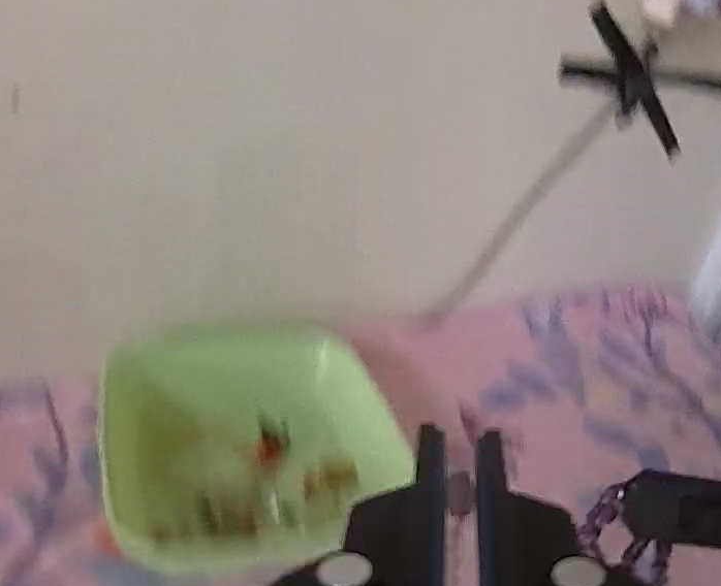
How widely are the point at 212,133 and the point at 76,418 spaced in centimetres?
21.3

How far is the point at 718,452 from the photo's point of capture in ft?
1.53

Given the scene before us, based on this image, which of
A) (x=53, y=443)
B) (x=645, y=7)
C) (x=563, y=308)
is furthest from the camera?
(x=563, y=308)

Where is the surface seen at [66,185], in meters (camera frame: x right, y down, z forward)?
(-0.176, -0.063, 0.346)

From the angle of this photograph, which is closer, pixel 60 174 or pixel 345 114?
pixel 60 174

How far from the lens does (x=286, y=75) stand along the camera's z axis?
14.55 inches

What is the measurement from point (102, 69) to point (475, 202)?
29.7 cm

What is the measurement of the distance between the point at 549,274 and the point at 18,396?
46.6cm

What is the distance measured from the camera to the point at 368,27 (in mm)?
373

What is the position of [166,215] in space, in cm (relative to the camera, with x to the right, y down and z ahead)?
(-12.3, -4.9, 38.9)

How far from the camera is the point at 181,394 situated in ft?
1.39

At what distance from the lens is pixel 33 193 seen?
33.9cm

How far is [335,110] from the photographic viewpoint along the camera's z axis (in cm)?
39.7

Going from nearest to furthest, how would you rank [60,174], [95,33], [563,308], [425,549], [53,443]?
1. [425,549]
2. [95,33]
3. [60,174]
4. [53,443]
5. [563,308]

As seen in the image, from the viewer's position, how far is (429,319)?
543mm

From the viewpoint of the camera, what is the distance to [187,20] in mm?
324

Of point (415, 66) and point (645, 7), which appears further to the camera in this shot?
point (645, 7)

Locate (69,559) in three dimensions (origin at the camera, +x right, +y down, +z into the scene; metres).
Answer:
(-0.170, 0.148, 0.313)

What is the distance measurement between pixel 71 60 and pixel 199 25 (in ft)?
0.24

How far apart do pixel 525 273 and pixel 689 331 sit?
235mm

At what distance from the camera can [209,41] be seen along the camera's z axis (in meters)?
0.34

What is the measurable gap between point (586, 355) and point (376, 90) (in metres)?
0.32
